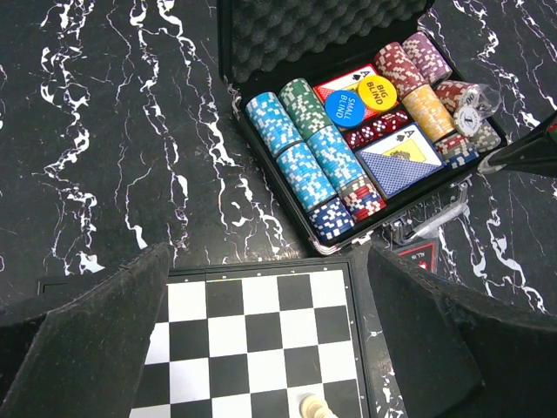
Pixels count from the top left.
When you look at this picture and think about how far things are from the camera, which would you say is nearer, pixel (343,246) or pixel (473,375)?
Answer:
pixel (473,375)
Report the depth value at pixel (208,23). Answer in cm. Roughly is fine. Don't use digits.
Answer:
forty-six centimetres
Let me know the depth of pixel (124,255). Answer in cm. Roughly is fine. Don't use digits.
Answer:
thirty-six centimetres
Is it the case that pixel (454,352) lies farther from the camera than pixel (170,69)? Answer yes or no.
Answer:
no
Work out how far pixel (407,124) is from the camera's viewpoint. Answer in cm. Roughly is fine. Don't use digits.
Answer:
forty-two centimetres
